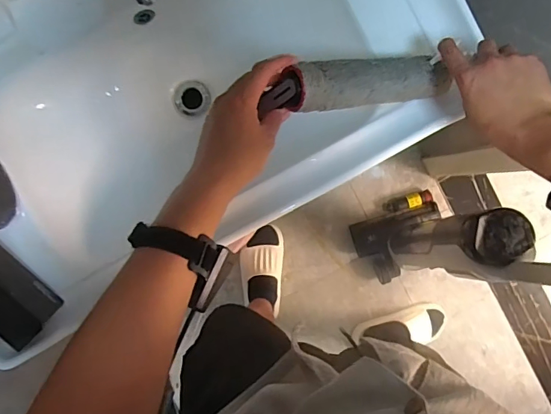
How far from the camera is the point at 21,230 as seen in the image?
2.014 ft

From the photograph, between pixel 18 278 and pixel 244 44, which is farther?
pixel 244 44

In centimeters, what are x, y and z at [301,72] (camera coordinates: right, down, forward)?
(2.8, -14.4, 47.5)

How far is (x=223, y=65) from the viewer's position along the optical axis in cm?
73.8

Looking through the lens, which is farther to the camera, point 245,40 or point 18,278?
point 245,40

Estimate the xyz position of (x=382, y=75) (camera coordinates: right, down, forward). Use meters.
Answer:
(0.130, -0.159, 0.535)

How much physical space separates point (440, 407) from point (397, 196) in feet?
3.628

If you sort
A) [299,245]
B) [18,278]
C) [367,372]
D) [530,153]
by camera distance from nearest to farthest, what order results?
[367,372], [530,153], [18,278], [299,245]

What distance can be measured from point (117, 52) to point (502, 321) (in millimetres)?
1369

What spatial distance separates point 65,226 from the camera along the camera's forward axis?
0.645 metres

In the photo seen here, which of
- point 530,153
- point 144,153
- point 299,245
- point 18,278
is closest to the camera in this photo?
point 530,153

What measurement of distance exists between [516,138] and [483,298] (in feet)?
3.686

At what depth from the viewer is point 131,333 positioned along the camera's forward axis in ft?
1.167

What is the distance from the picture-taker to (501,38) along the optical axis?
0.810 metres

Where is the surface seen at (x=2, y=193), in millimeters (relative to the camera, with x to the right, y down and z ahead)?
(-361, -18, 596)

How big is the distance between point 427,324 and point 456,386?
111.1 centimetres

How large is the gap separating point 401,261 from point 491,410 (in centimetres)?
96.6

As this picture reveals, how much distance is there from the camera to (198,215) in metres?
0.413

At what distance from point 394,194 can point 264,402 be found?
1087 mm

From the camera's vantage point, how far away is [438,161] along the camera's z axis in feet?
4.648

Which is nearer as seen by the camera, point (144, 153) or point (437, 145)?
point (144, 153)

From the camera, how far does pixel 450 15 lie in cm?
62.2

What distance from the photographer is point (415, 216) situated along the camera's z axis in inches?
54.01
